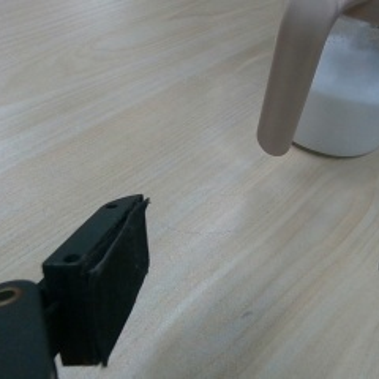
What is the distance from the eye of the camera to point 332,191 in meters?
0.17

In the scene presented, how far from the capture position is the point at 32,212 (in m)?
0.17

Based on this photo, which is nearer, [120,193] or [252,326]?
[252,326]

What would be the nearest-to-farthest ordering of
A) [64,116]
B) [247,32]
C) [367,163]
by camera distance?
1. [367,163]
2. [64,116]
3. [247,32]

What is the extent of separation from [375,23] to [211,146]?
0.10 metres

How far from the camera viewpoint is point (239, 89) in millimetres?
226

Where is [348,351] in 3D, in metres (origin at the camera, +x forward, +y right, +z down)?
(0.124, 0.061, 0.062)

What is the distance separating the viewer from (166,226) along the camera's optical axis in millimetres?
162

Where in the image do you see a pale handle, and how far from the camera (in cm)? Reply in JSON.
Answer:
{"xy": [293, 81], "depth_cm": 12.7}

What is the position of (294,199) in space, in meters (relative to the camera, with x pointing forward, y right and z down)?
(0.169, 0.054, 0.005)

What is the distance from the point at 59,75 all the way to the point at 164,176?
0.11 metres

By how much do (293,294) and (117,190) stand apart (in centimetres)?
9.7

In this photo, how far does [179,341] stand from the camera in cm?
12.9

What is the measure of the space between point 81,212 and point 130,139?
5.1 cm

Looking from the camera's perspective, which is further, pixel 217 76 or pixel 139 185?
pixel 217 76

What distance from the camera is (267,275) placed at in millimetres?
144

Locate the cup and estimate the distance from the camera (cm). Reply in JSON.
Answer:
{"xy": [354, 103], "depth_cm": 15.7}

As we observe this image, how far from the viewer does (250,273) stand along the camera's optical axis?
0.14 m

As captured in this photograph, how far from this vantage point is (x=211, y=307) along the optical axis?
13.7cm
